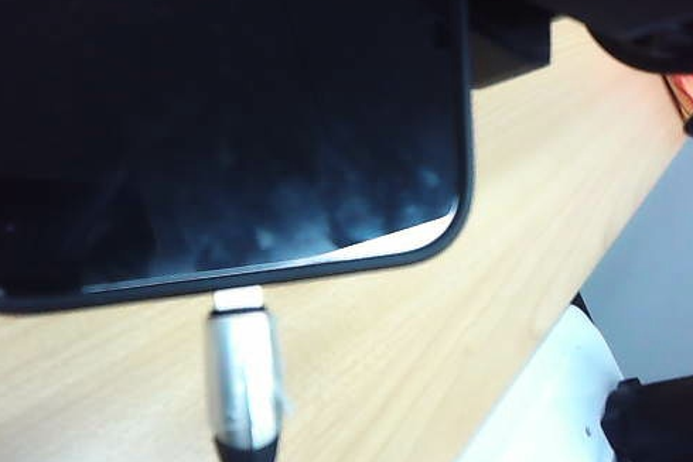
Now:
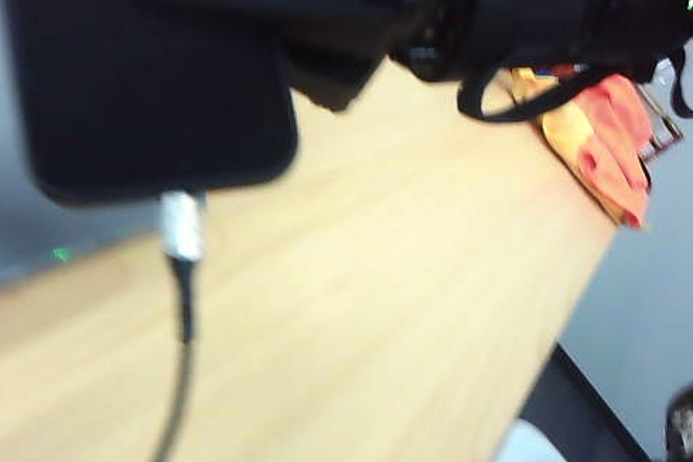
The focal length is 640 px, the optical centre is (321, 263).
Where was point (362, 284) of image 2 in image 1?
hidden
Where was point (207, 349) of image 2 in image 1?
hidden
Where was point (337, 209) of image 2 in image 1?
hidden
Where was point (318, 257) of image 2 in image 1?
hidden
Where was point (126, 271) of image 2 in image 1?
hidden
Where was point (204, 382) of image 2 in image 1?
hidden
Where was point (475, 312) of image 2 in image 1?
[551, 183]
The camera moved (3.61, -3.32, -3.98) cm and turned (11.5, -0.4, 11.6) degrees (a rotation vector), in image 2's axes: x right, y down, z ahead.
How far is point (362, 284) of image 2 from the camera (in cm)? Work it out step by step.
In image 1: hidden, so can't triangulate
Depth by eye ≈ 39.4 cm
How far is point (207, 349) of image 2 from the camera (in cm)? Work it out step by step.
In image 1: hidden, so can't triangulate
Depth by eye ≈ 28.9 cm
